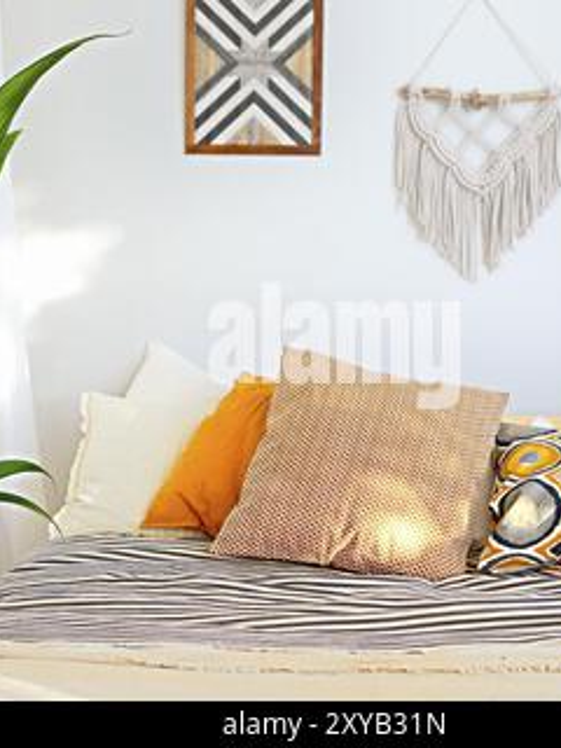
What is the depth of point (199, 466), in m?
3.293
